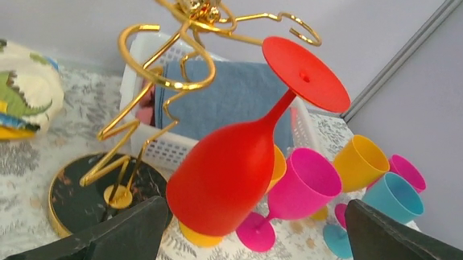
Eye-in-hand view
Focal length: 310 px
If you had to point to where the dinosaur-print cloth at (31, 88) is, would you point right or left of centre?
[a] left
[b] right
=> [a]
Measuring sideways from the dinosaur-print cloth at (31, 88), which edge of the frame, right or left, could a ruler reach in the shortest distance?
[a] left
[b] right
=> [a]
